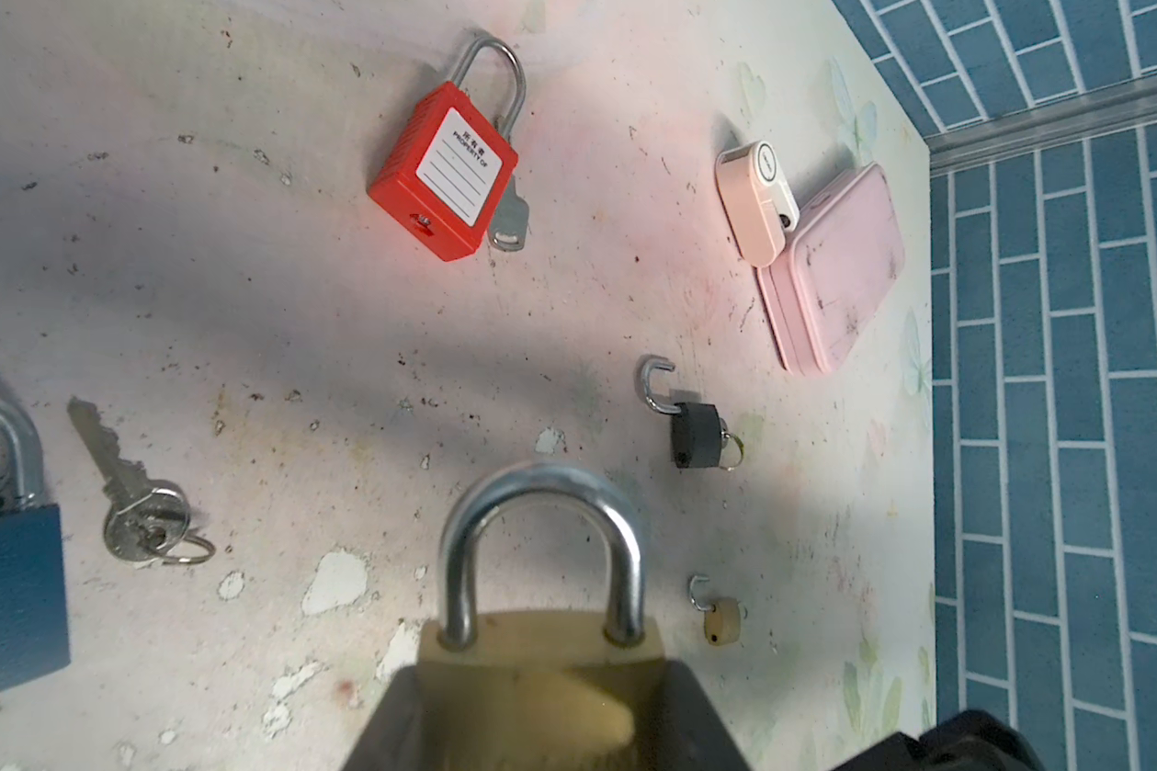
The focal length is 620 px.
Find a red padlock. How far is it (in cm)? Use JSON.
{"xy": [441, 181], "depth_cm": 21.4}
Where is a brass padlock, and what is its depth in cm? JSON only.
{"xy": [538, 686], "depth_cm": 8.2}
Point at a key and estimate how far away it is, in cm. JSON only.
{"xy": [147, 526], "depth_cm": 16.5}
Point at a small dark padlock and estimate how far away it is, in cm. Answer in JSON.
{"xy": [698, 430], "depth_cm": 32.3}
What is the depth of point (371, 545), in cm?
20.8
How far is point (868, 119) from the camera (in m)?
0.57
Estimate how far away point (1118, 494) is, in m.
0.57
